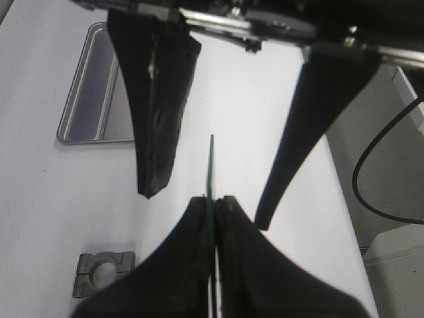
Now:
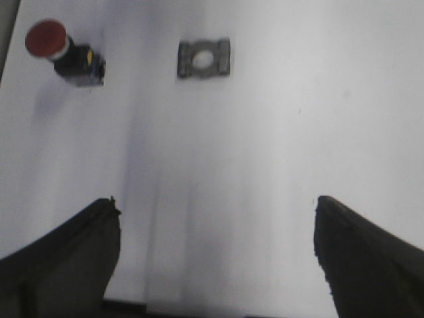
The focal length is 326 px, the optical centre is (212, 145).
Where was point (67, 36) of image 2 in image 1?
out of view
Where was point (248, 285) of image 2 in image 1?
out of view
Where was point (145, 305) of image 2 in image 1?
out of view
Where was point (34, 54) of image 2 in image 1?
out of view
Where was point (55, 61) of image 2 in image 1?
out of view
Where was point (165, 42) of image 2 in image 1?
[65, 252]
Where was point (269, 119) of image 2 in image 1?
out of view
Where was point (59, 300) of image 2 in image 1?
on the gripper
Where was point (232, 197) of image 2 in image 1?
out of view
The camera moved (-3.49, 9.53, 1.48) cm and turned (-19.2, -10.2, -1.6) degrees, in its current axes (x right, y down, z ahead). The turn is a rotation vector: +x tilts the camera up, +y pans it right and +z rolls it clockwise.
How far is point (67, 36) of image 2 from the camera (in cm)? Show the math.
In image 1: out of view, so can't triangulate
Estimated depth ≈ 29.0 cm
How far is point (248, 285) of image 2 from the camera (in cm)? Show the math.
In image 1: out of view, so can't triangulate
Estimated depth ≈ 27.2 cm
